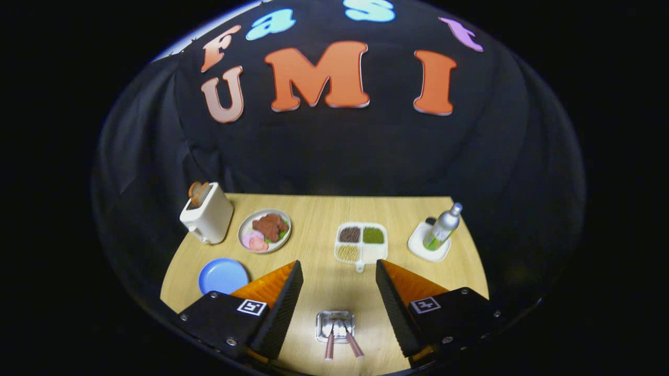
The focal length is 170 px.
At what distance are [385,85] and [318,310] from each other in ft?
2.484

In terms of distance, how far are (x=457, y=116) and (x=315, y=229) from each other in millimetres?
681

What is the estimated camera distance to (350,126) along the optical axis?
1.829 feet

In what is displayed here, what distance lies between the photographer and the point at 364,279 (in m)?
0.398

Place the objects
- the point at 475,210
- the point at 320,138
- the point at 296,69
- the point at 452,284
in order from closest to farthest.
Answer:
the point at 452,284, the point at 296,69, the point at 320,138, the point at 475,210

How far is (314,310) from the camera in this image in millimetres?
323

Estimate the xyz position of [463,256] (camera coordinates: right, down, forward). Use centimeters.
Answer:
(39.1, 22.2, 40.2)

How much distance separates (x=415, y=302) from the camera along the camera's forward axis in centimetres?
6.6

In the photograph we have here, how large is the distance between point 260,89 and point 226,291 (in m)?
0.802

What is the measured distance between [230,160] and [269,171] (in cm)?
27.3

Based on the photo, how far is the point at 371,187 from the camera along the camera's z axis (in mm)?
744

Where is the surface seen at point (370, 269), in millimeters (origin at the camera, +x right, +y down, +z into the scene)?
(85, 233, 423)

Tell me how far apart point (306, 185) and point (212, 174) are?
649 mm

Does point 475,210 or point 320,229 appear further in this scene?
point 475,210

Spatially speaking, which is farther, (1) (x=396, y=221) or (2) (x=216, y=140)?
(2) (x=216, y=140)

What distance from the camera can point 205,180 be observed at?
0.856 meters

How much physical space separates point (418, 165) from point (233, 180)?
1.007 m

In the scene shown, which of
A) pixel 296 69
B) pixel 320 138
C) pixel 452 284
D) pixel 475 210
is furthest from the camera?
pixel 475 210

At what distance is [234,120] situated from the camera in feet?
1.971

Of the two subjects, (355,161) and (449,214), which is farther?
(355,161)

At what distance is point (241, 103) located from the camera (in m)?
0.532

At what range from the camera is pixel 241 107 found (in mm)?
545

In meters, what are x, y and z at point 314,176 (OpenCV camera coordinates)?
(-0.111, -0.093, 0.760)
